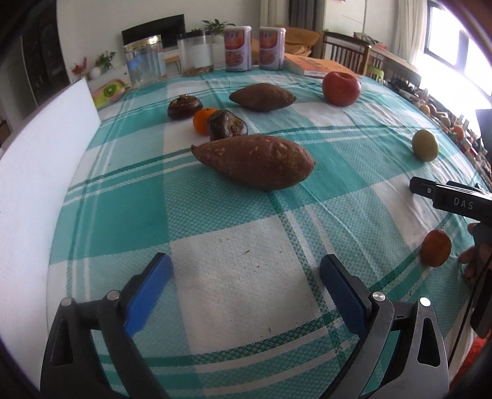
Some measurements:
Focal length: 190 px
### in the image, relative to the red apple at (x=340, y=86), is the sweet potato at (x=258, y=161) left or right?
left

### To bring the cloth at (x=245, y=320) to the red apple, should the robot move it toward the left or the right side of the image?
right

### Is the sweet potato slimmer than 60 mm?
yes

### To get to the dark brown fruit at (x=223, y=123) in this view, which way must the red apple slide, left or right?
left

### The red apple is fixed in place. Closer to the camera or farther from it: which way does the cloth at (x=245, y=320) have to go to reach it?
farther

